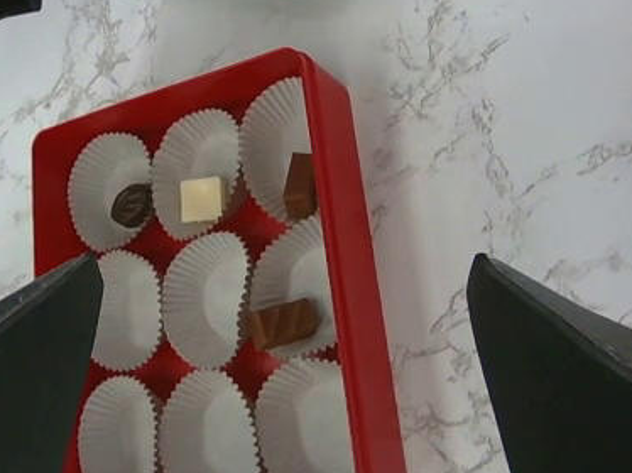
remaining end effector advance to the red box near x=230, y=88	0.221 m
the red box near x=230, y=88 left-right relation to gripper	left
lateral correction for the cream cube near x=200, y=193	left: 0.052 m
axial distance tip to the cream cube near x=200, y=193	0.185 m
